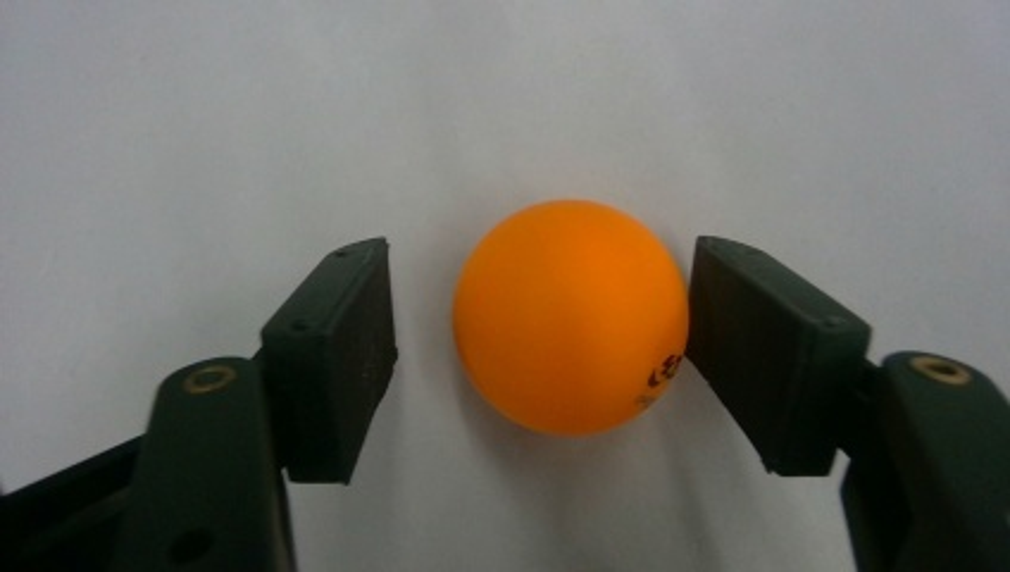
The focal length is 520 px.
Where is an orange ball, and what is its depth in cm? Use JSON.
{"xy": [568, 318], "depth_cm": 7.5}
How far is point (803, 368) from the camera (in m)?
0.066
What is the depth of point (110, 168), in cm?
12.4
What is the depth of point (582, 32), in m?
0.120
